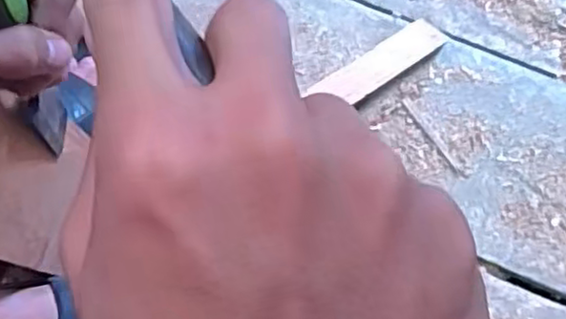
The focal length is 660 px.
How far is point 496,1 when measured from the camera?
0.646m

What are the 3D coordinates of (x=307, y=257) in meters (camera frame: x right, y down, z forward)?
(0.004, 0.016, 0.118)

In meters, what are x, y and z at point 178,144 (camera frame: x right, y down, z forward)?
(-0.019, -0.003, 0.113)

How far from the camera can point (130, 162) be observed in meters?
0.113

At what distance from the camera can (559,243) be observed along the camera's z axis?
1.998ft

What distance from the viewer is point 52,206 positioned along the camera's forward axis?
0.446 m

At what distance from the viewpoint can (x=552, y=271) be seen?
604 mm

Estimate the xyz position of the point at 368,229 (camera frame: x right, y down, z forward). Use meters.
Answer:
(0.015, 0.012, 0.123)

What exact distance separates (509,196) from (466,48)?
0.140m

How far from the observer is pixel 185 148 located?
0.113 meters

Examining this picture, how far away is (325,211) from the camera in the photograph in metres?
0.118

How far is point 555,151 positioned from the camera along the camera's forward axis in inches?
24.44

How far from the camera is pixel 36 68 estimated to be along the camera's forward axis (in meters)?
0.267
